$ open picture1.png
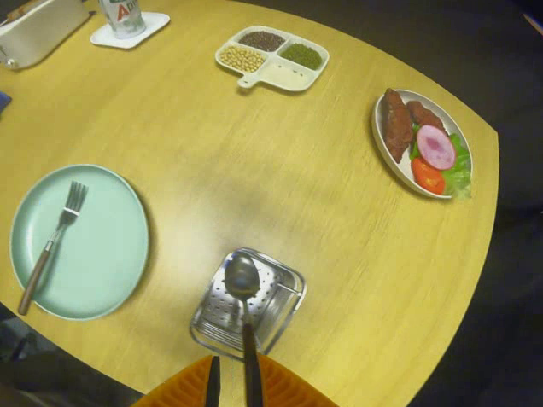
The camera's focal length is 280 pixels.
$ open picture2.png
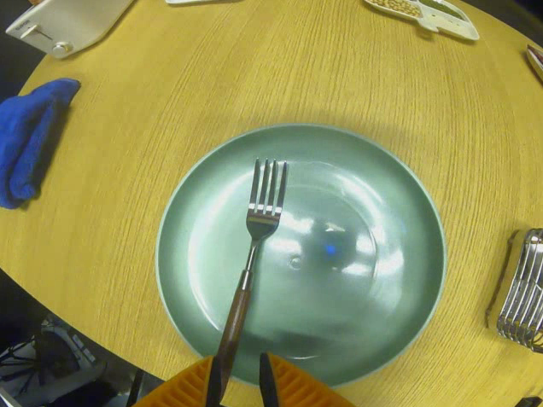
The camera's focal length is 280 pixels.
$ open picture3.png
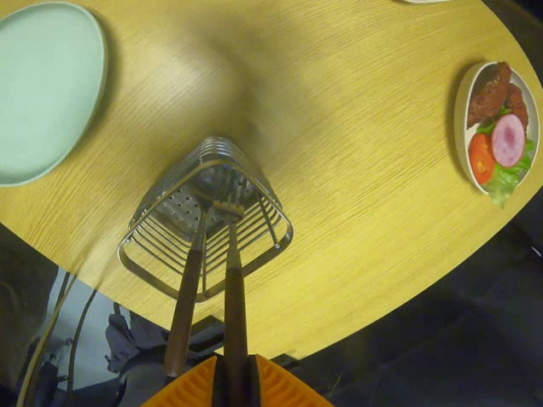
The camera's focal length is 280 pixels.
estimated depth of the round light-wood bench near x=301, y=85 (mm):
229
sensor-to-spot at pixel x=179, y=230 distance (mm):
269
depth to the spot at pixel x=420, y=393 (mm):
406
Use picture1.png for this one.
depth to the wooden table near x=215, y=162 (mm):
353
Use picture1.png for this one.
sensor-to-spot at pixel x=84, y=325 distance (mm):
269
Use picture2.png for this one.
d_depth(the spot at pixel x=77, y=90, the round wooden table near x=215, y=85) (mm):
38
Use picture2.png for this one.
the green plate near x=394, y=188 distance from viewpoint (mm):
196
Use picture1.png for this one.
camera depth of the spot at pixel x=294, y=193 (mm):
358
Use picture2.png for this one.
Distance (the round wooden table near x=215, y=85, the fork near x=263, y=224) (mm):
166
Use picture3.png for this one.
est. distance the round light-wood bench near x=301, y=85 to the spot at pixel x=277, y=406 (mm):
257
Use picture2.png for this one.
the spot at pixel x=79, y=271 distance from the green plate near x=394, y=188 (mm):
308
